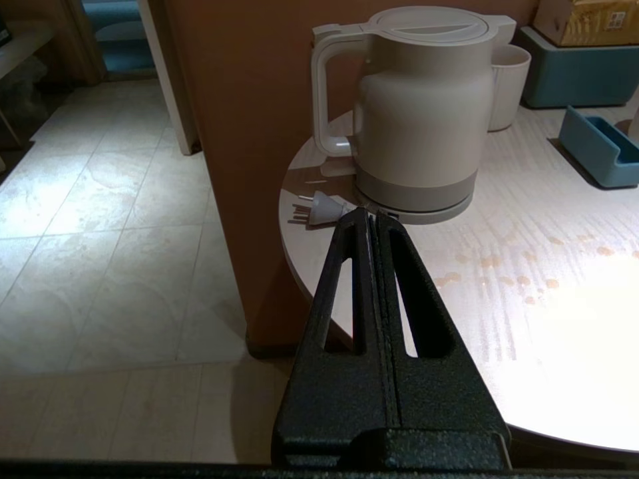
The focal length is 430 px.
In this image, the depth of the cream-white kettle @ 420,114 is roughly 0.4 m.
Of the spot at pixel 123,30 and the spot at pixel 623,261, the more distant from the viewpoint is the spot at pixel 123,30.
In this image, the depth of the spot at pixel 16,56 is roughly 2.0 m.
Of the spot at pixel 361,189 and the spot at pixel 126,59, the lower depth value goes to the spot at pixel 361,189.
